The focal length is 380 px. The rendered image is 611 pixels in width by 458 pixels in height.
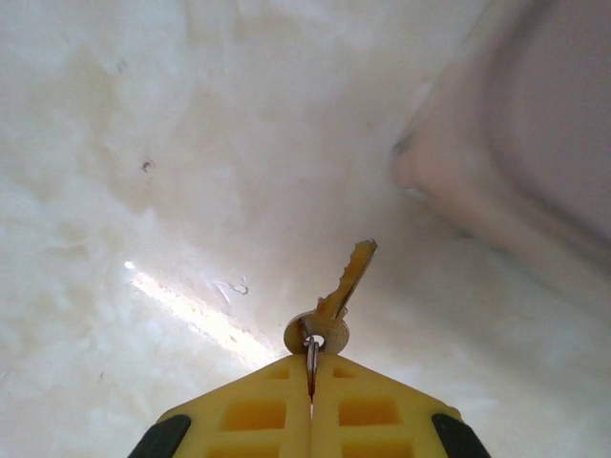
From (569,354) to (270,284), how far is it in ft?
0.37

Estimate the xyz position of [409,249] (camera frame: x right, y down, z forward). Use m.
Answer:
(0.037, 0.006, 0.136)

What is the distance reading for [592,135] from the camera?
12.7 cm

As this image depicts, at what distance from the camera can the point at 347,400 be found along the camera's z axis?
71 mm

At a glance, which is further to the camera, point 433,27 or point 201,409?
point 433,27

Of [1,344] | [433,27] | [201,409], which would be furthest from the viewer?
[1,344]

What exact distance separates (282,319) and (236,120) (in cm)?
7.5

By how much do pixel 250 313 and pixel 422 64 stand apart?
0.11 metres

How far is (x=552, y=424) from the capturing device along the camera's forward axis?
14.0 centimetres

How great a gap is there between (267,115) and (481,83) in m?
0.07

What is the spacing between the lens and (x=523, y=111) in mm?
127

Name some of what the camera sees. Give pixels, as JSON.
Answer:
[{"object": "small metal key", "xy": [340, 294]}]

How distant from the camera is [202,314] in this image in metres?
0.14

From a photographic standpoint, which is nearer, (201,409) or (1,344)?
(201,409)

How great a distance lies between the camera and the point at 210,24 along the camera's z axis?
0.431 ft

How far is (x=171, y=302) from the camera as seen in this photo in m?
0.14

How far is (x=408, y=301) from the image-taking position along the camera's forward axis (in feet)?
0.45

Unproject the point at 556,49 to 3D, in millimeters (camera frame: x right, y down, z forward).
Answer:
(84, -61, 124)
